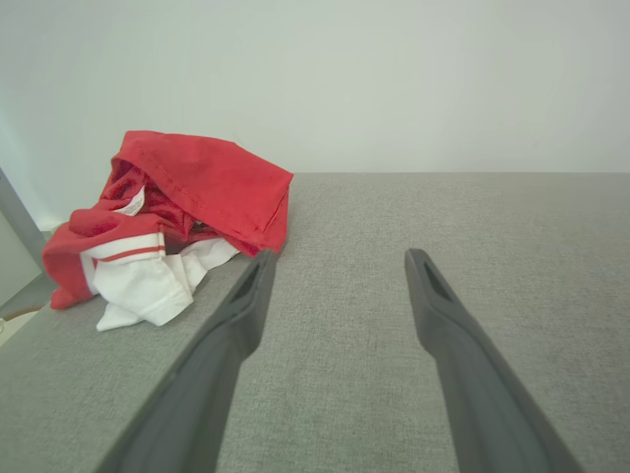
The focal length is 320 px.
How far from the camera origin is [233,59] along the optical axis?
60.4cm

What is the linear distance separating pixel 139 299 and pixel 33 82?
758 millimetres

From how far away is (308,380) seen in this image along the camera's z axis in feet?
0.65

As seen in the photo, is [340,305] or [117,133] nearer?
[340,305]

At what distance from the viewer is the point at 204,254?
0.30m

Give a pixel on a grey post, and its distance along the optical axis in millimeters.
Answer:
[8,204], 721 millimeters

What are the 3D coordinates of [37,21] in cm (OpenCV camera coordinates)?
(-54.6, -42.3, 63.3)

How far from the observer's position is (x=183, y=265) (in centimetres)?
26.8

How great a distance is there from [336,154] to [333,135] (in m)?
0.04

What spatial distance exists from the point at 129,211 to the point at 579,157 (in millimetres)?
732

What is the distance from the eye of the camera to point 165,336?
0.802ft

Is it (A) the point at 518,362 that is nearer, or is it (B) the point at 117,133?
(A) the point at 518,362

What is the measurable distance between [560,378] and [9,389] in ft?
1.25

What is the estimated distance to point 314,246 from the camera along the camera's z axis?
0.31 metres

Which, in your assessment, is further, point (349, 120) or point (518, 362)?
point (349, 120)

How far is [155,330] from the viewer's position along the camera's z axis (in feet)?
0.82

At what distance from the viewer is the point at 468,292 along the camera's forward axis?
234 mm

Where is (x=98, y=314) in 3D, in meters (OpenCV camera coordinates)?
(-0.189, 0.068, 0.281)
